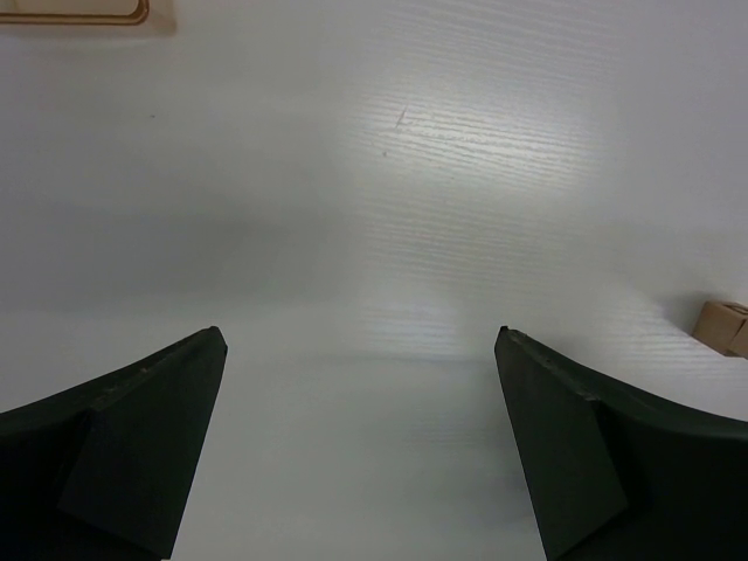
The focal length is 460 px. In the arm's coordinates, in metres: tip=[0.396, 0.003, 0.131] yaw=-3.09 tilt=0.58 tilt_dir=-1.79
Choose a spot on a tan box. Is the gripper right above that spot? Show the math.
Tan box: pixel (720, 327)
Going straight down, the gripper lands at: (327, 248)
Gap right in the picture ≈ 0.271 m
Gap up in the picture ≈ -0.066 m
Picture right, in the arm's axes = (cos(yaw), sin(yaw)) = (cos(-3.09), sin(-3.09)) = (-0.999, -0.052)
Picture up, in the arm's axes = (-sin(yaw), cos(yaw)) = (0.052, -0.999)
Move = gap right * picture right + gap up * picture up = 0.271 * (-0.999, -0.052) + (-0.066) * (0.052, -0.999) = (-0.274, 0.052) m
Goal = tip + move = (0.396, 0.003) + (-0.274, 0.052) = (0.122, 0.055) m
Length of the move = sqrt((-0.274)^2 + 0.052^2) = 0.279 m
Lined up (within 0.02 m)? 0.279 >= 0.02, so no
